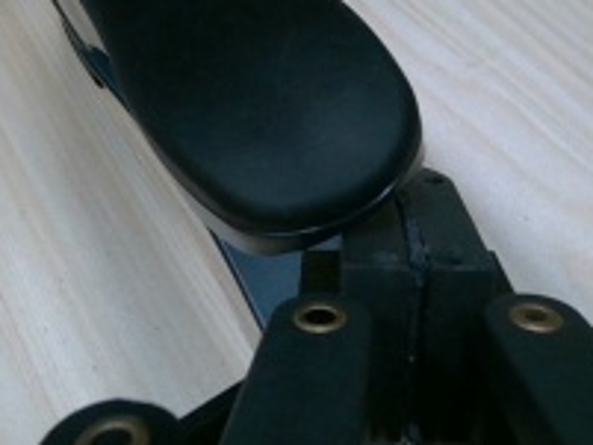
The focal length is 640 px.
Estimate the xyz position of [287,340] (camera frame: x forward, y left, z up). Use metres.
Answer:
(0.068, 0.001, -0.012)

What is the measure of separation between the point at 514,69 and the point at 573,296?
9.0 centimetres

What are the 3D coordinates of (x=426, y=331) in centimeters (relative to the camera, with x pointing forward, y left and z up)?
(7.9, -1.6, -1.3)

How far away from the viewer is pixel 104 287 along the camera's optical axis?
231mm

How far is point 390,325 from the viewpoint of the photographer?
3.13 inches

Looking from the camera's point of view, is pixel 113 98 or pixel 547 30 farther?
pixel 113 98

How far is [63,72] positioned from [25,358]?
119 mm

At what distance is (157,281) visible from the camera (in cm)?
22.8

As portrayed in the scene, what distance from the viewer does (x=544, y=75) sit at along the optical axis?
23.4 cm

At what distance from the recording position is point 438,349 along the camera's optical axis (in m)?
0.08

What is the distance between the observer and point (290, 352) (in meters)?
0.07

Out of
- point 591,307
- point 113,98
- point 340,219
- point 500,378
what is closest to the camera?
point 500,378

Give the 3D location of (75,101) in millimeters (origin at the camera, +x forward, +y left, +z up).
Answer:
(265, 90, 50)

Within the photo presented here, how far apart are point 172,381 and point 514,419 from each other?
0.543 feet

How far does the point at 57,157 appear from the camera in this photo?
0.838 ft

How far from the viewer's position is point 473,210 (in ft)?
0.72

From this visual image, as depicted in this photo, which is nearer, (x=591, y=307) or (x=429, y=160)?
(x=591, y=307)

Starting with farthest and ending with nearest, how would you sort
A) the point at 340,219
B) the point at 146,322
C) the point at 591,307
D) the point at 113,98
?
the point at 113,98 → the point at 146,322 → the point at 591,307 → the point at 340,219

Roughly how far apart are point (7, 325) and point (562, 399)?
0.21 m

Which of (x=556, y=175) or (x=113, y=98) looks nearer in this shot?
(x=556, y=175)

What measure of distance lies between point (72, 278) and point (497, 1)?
7.68 inches

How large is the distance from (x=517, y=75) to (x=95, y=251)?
6.67 inches

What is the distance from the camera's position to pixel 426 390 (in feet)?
0.26
